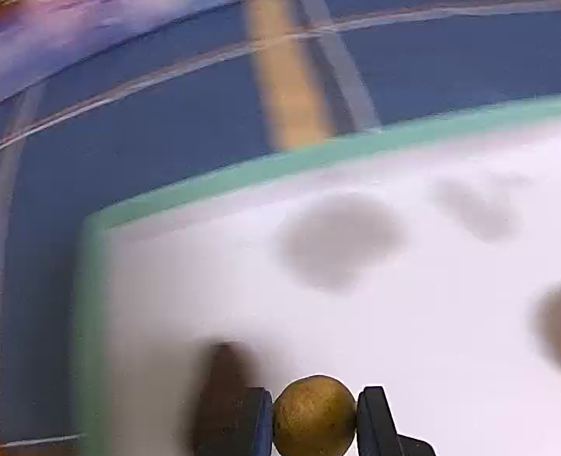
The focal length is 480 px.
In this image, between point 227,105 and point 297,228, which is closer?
point 297,228

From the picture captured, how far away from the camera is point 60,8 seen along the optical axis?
322 mm

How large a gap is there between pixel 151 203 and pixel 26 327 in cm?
10.3

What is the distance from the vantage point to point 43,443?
0.20 m

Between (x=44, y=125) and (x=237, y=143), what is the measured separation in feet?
0.55

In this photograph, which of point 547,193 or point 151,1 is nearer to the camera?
point 547,193

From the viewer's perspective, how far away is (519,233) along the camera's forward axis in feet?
0.65

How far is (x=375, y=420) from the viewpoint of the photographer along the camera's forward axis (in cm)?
9.5

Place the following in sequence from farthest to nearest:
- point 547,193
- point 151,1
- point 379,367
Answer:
point 151,1, point 547,193, point 379,367

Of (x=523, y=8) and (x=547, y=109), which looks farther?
(x=523, y=8)

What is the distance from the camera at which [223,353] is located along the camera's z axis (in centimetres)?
18.3

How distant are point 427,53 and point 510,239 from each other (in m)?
0.13

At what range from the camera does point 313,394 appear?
11.6cm

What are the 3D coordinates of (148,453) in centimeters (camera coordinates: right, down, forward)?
(-5.9, 9.6, 18.5)

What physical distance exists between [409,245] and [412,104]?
8.5cm

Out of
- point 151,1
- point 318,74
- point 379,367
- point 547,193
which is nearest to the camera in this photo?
point 379,367

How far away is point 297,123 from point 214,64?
8.9 cm

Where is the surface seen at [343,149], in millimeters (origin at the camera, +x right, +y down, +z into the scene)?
(28, -36, 214)

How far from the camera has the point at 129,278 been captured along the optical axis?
0.23 metres

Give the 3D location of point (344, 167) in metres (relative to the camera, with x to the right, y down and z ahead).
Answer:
(0.030, -0.028, 0.220)

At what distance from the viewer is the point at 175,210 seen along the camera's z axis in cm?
22.8

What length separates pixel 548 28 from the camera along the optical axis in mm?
265

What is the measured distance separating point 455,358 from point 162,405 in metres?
0.13
